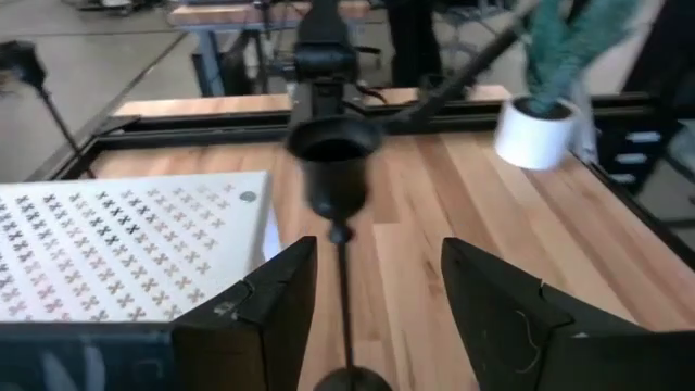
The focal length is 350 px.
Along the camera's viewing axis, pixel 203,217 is 0.173 meters out.
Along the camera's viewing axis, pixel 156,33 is 3.086 meters out.
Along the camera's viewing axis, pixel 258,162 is 0.470 meters out.
